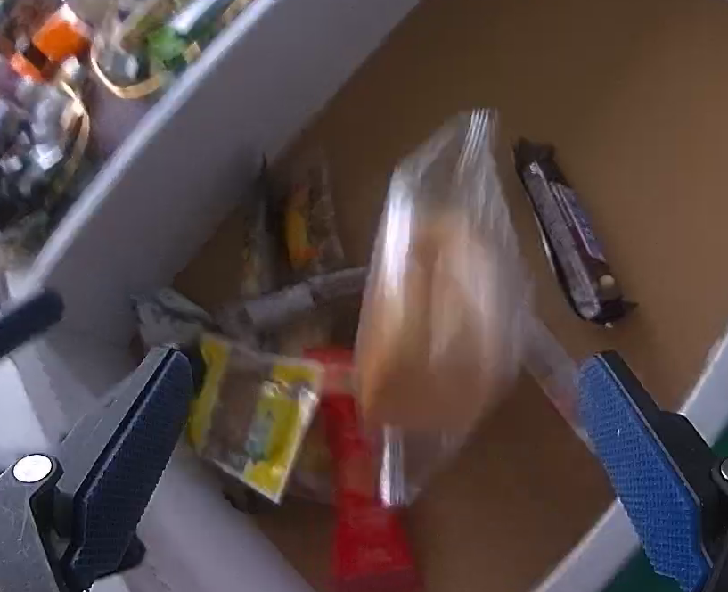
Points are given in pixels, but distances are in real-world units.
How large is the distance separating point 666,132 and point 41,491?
0.979 feet

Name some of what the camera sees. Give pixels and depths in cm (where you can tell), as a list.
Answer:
- bagged bread (441, 294)
- red packet (370, 517): 24.3 cm
- dark bar (570, 241): 24.7 cm

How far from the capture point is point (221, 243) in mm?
348

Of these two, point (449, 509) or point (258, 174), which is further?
point (258, 174)

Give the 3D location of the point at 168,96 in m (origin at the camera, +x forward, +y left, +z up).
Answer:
(0.290, 0.114, 0.111)

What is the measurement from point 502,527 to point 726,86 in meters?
0.256

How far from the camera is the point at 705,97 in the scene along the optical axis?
246 millimetres

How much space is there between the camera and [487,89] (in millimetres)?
305

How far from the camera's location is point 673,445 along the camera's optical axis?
8.0 cm

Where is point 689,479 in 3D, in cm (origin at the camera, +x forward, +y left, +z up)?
(7.2, -4.9, -3.0)

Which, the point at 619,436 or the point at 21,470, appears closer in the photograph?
the point at 21,470

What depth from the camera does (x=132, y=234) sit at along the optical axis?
0.316 metres

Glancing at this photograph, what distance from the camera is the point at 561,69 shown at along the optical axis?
11.36 inches

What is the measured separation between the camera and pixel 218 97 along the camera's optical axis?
11.91 inches

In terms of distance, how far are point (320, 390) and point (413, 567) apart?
93 millimetres

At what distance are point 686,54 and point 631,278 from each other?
142mm

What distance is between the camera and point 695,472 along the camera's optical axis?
0.073 m
